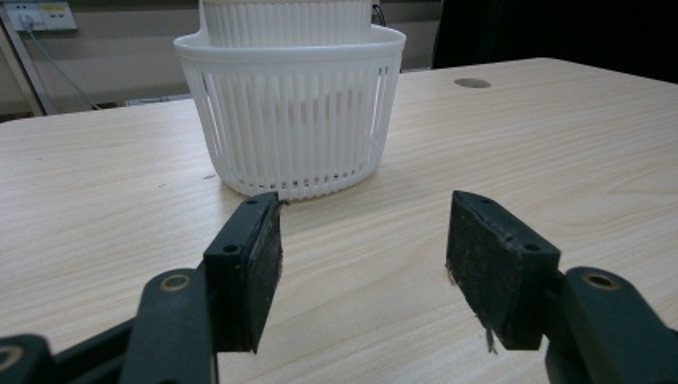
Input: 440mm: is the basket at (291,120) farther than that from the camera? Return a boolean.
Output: False
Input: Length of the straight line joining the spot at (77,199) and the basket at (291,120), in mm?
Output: 159mm
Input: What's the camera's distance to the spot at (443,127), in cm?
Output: 36cm
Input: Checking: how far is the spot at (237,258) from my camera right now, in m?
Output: 0.07m
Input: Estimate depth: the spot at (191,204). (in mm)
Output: 236mm
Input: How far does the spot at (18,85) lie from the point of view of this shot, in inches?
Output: 47in
